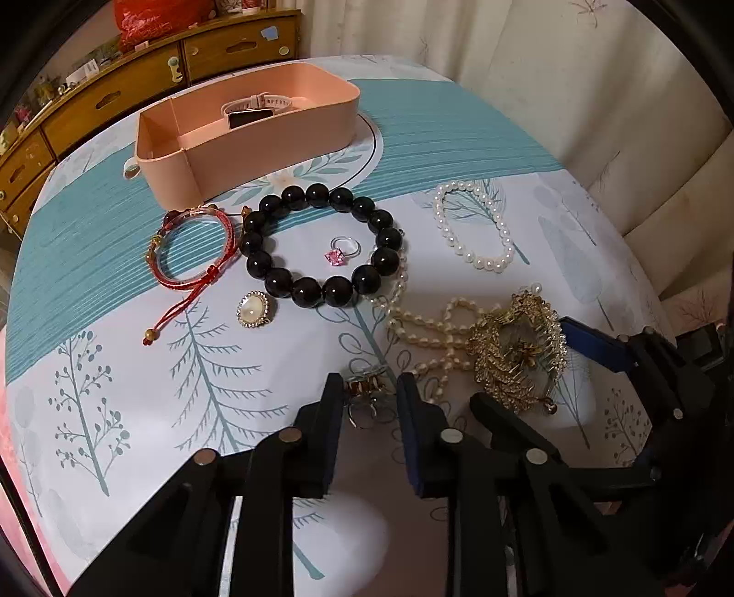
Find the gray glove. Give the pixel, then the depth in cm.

No gray glove in view, so I can't say.

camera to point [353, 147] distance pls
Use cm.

Point [353, 147] sits about 20.8 cm away.

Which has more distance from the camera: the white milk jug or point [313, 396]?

I can't spot any white milk jug.

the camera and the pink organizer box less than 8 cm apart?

no

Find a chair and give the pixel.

I don't see any chair in this image.

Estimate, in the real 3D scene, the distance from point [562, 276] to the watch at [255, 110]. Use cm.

28.8 cm or so.

